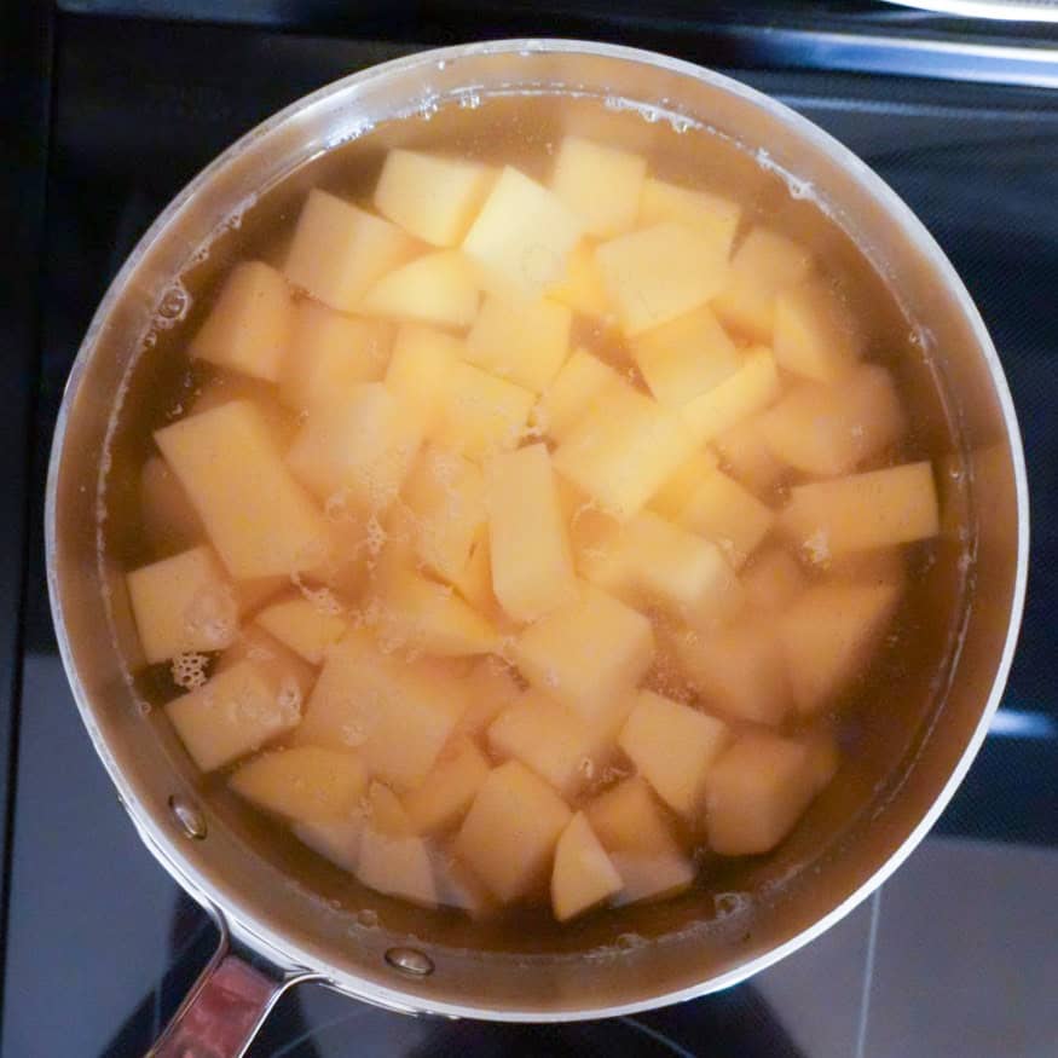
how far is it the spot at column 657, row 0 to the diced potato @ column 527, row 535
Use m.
It's about 0.133 m.
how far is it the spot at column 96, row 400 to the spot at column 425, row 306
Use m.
It's about 0.074 m.
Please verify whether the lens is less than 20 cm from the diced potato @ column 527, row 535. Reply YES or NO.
NO
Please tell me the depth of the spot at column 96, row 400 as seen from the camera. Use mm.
It's 420 mm away.
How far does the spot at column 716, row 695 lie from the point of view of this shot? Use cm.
The camera is 43.3 cm from the spot at column 716, row 695.
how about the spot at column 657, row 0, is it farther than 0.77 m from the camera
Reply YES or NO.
NO
